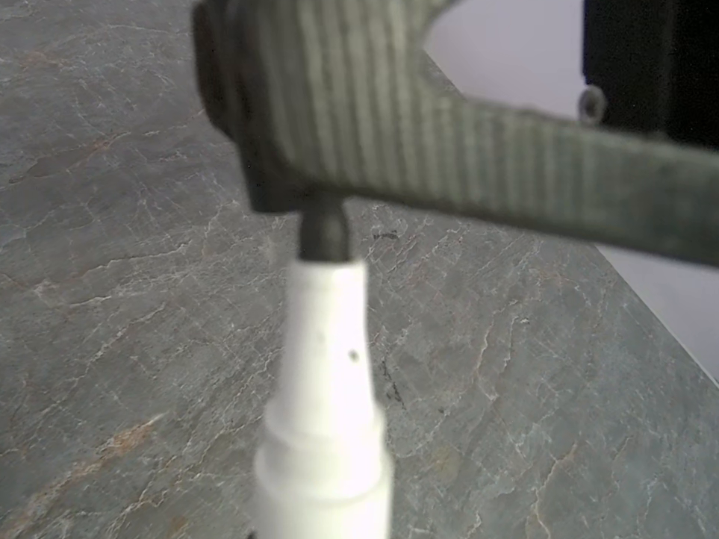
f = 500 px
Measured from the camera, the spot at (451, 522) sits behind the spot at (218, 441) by 1.7in.
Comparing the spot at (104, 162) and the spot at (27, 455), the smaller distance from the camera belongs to the spot at (27, 455).
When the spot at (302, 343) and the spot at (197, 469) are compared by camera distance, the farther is the spot at (197, 469).
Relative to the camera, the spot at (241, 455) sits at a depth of 11.2in.
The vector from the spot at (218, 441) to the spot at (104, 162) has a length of 8.2in.
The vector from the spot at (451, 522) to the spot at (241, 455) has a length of 5.5in.
